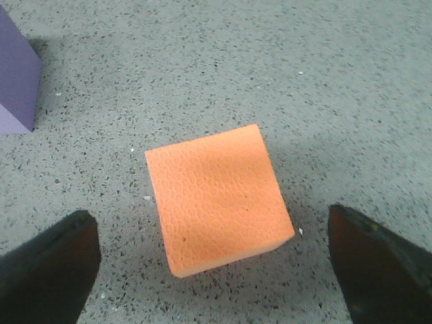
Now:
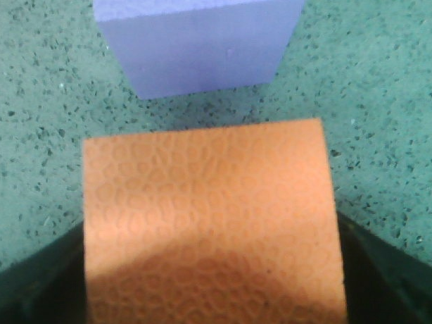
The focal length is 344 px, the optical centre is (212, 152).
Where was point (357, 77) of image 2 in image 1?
[87, 135]
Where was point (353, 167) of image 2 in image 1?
[65, 191]
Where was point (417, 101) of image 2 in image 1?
[120, 153]
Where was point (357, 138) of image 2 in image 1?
[74, 173]
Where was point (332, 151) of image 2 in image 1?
[56, 179]
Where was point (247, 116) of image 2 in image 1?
[9, 153]
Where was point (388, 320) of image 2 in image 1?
on the gripper
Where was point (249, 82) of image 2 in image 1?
[13, 131]
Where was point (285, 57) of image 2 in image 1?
[46, 118]
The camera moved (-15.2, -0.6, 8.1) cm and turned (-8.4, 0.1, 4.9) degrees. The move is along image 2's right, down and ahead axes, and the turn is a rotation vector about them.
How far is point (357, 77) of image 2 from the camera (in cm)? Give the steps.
Same point in image 1: (87, 135)
Lens distortion: small
Without the rotation = (87, 135) rotated by (8.4, -0.1, -4.9) degrees = (81, 95)
Parallax in x = 81 - 357 = -276 px
Pixels from centre = 81 - 212 = -131 px
Depth = (focal length * move right - pixels from centre * move ahead) / parallax = (344 * (-15.2) - (-131) * 8.1) / (-276) = (-5228.8 - (-1061.1)) / (-276) = -4167.7 / (-276) = 15.1 cm
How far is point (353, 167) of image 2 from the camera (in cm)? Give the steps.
Same point in image 1: (65, 191)
Lens distortion: small
Without the rotation = (65, 191) rotated by (8.4, -0.1, -4.9) degrees = (67, 153)
Parallax in x = 67 - 353 = -286 px
Pixels from centre = 67 - 212 = -145 px
Depth = (focal length * move right - pixels from centre * move ahead) / parallax = (344 * (-15.2) - (-145) * 8.1) / (-286) = (-5228.8 - (-1174.5)) / (-286) = -4054.3 / (-286) = 14.2 cm
